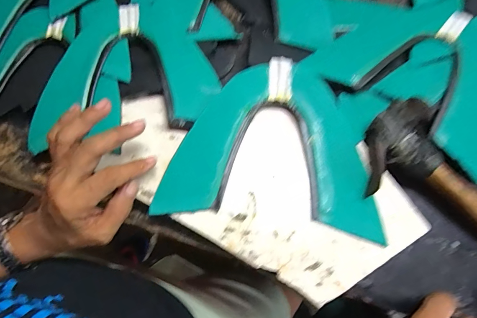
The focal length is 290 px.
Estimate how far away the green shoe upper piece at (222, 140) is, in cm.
29.2
